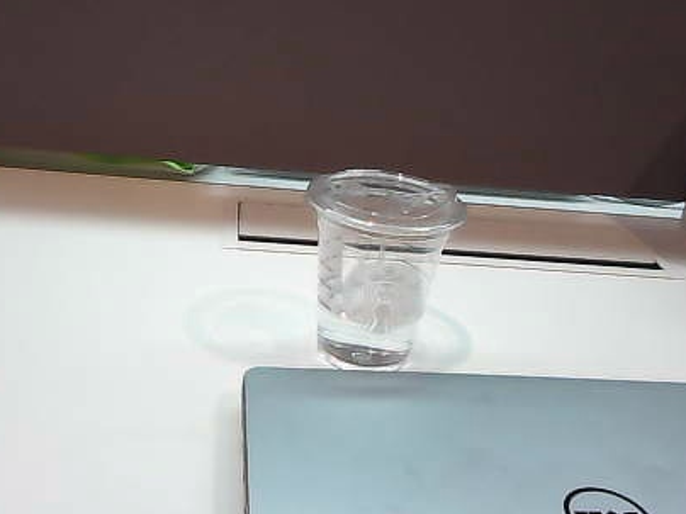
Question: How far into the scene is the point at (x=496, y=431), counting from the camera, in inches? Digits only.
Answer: 16

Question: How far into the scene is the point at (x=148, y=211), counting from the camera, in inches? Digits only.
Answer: 26

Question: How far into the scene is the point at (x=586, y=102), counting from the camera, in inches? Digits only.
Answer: 29

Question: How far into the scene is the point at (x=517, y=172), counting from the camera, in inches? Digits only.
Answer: 30

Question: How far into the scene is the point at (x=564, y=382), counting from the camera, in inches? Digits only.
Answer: 18

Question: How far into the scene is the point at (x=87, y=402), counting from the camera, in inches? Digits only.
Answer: 16

